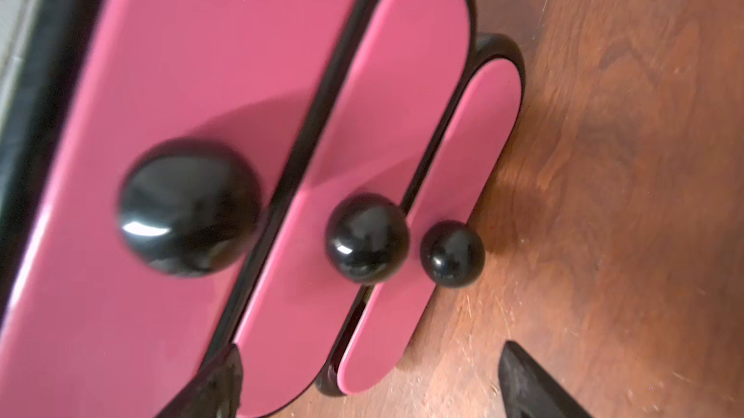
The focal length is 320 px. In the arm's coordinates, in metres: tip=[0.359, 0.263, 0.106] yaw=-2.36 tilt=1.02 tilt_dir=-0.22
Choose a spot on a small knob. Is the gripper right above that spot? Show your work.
Small knob: pixel (452, 253)
Where the gripper would land: (492, 338)
Offset right in the image ≈ 0.001 m
Offset up in the image ≈ 0.035 m
Image right, in the arm's axes = (cos(yaw), sin(yaw)) = (cos(-2.36), sin(-2.36)) = (-0.710, -0.704)
Image up, in the arm's axes = (-sin(yaw), cos(yaw)) = (0.704, -0.710)
Move = offset right · image right + offset up · image up = 0.001 · (-0.710, -0.704) + 0.035 · (0.704, -0.710) = (0.024, -0.026) m
New position = tip + move = (0.359, 0.263) + (0.024, -0.026) = (0.383, 0.237) m
Length of the move = √(0.024² + (-0.026)²) = 0.035 m
Lined up (within 0.02 m)? 0.035 ≥ 0.02, so no
